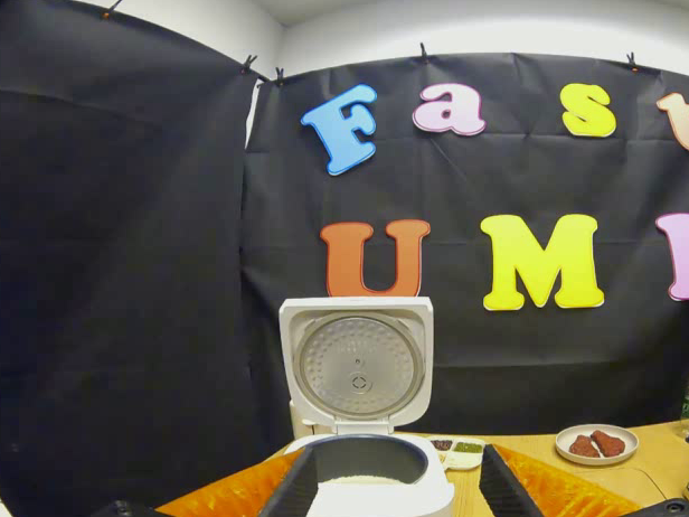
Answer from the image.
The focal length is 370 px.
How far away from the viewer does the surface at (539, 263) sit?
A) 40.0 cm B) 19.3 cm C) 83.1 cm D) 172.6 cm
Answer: C) 83.1 cm
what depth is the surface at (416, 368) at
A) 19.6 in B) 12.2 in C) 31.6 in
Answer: A) 19.6 in
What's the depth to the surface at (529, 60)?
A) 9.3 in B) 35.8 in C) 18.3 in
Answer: B) 35.8 in
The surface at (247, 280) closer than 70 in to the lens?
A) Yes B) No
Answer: A) Yes
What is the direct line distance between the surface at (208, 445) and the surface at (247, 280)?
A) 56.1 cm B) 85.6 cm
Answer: A) 56.1 cm
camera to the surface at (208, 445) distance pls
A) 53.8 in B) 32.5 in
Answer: B) 32.5 in
